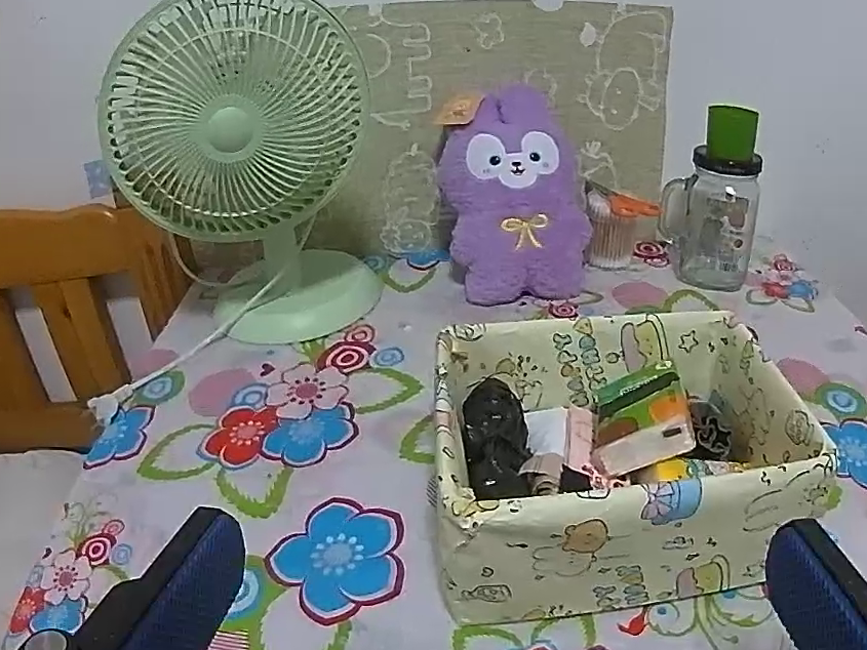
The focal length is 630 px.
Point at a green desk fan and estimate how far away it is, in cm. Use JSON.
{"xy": [234, 99], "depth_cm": 40.3}
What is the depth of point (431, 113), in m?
0.65
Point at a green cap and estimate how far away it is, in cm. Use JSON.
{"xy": [730, 132], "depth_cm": 56.4}
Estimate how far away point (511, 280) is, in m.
0.60
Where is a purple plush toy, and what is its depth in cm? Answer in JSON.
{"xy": [507, 169], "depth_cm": 59.3}
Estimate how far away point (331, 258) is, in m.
0.66
